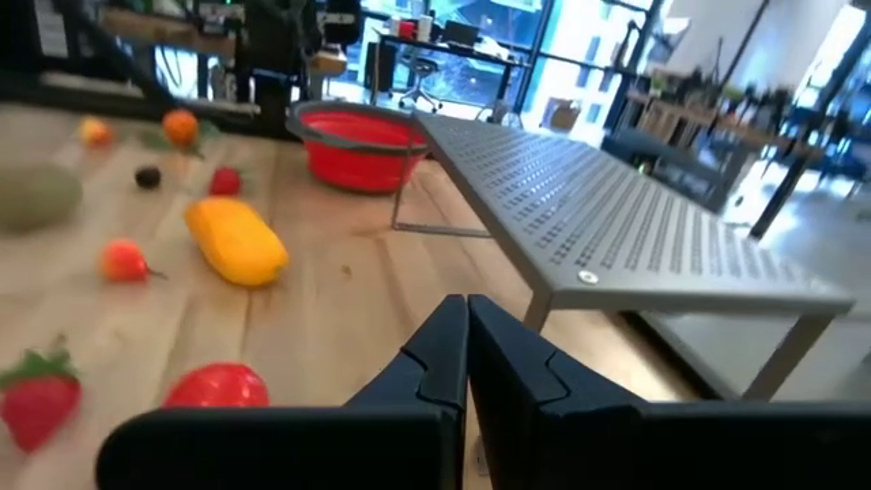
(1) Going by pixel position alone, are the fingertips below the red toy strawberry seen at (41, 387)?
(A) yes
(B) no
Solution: (B) no
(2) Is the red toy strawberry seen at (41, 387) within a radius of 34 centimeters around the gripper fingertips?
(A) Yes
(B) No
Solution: (A) Yes
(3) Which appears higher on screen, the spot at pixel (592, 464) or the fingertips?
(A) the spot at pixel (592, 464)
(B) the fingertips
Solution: (B) the fingertips
